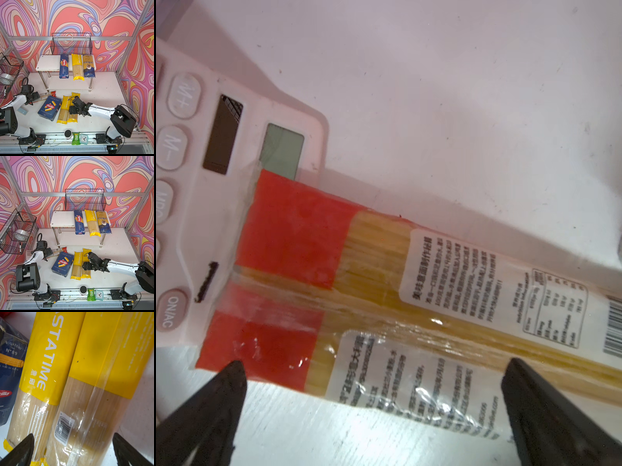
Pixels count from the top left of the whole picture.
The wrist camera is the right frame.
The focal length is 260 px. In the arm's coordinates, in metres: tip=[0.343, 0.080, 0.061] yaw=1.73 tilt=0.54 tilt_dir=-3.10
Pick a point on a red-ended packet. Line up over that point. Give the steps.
Red-ended packet: pixel (296, 238)
Spot straight below the gripper: (366, 348)
Offset right in the image ≈ -0.033 m
Offset up in the image ≈ 0.049 m
Image right, in the arm's axes = (cos(yaw), sin(yaw)) = (cos(1.73), sin(1.73)) = (-0.159, 0.987)
Image up, in the arm's axes = (-sin(yaw), cos(yaw)) = (-0.987, -0.159)
Move = offset right × image right + offset up × image up = -0.033 × (-0.159, 0.987) + 0.049 × (-0.987, -0.159) = (-0.043, -0.040) m
New position = tip + move = (0.343, 0.080) + (-0.043, -0.040) = (0.300, 0.040) m
Distance to move = √((-0.043)² + (-0.040)²) = 0.059 m
Already lined up (within 0.02 m)? 0.059 ≥ 0.02, so no
